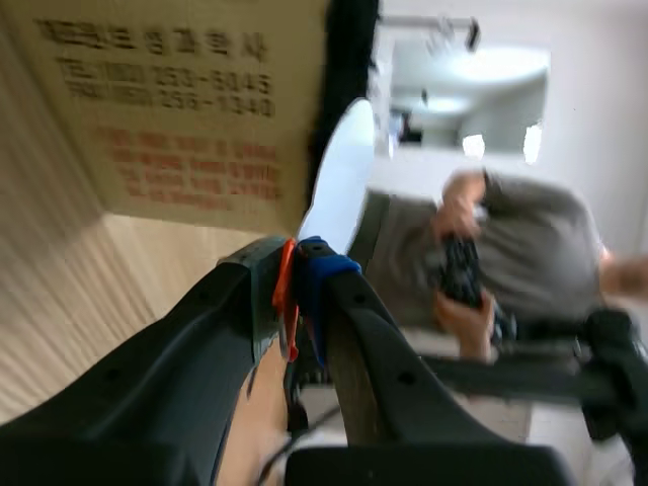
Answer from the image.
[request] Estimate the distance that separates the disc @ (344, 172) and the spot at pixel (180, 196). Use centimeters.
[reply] 7.0 cm or so.
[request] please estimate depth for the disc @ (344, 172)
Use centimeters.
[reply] Its depth is about 15.1 cm.
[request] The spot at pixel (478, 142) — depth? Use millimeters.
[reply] 2616 mm, roughly.
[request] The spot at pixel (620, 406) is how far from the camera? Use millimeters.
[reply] Depth: 699 mm.
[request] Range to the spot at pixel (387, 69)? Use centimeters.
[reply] Its depth is about 242.7 cm.
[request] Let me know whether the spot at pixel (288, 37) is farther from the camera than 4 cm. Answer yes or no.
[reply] yes
